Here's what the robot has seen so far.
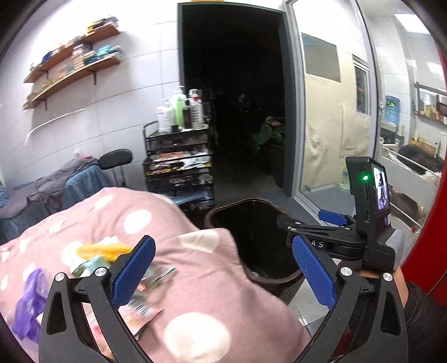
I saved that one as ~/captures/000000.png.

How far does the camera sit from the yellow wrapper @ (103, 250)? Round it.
Measured from the camera, the yellow wrapper @ (103, 250) is 7 in away.

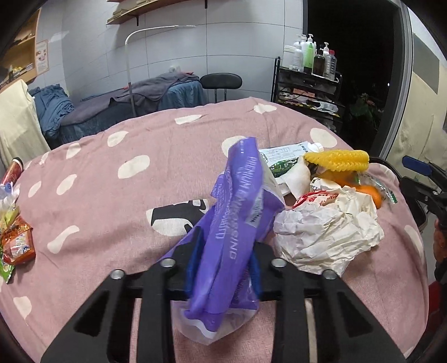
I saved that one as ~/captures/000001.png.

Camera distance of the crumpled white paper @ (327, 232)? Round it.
The crumpled white paper @ (327, 232) appears at a camera distance of 4 in.

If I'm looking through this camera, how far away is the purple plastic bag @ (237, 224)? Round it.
The purple plastic bag @ (237, 224) lies at roughly 4 in from the camera.

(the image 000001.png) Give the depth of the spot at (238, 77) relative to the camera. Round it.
Along the camera's viewing axis, the spot at (238, 77) is 42 in out.

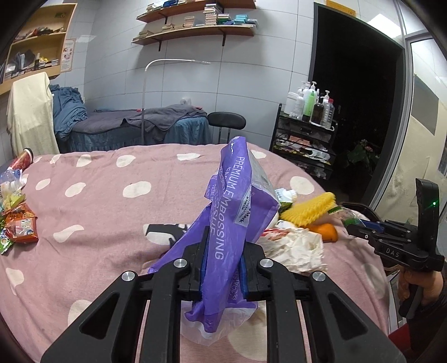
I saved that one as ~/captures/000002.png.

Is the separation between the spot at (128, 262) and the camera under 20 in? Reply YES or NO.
YES.

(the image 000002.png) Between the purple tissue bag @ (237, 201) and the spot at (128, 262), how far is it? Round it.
distance from the spot at (128, 262) to the purple tissue bag @ (237, 201) is roughly 7 in

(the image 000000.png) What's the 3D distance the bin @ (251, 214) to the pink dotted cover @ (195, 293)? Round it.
The vector from the bin @ (251, 214) to the pink dotted cover @ (195, 293) has a length of 15 in.

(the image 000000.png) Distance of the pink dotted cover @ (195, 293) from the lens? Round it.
The distance from the camera to the pink dotted cover @ (195, 293) is 7 in.

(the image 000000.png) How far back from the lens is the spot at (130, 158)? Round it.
The distance between the lens and the spot at (130, 158) is 45 in.

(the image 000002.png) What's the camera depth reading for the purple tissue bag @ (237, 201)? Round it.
The purple tissue bag @ (237, 201) is at a depth of 4 in.

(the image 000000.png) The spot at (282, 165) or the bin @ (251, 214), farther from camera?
Looking at the spot at (282, 165) and the bin @ (251, 214), the one further back is the spot at (282, 165).

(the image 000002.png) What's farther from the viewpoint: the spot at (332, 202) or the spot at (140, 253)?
Checking the spot at (332, 202) against the spot at (140, 253), the farther from the camera turns out to be the spot at (332, 202).

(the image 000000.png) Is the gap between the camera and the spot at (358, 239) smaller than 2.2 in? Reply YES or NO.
NO.

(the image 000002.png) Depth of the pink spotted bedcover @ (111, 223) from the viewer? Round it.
The pink spotted bedcover @ (111, 223) lies at roughly 10 in from the camera.

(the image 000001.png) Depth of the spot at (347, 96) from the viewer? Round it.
The distance between the lens and the spot at (347, 96) is 74 in.

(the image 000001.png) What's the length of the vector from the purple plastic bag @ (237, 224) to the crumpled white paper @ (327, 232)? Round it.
A straight line from the purple plastic bag @ (237, 224) to the crumpled white paper @ (327, 232) would be 3 in long.

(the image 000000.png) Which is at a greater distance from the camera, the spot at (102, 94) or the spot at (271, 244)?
Between the spot at (102, 94) and the spot at (271, 244), the object deeper in the scene is the spot at (102, 94).

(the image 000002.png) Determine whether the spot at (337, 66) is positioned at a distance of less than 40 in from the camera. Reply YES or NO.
NO.

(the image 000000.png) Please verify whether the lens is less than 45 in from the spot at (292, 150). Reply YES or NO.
NO.

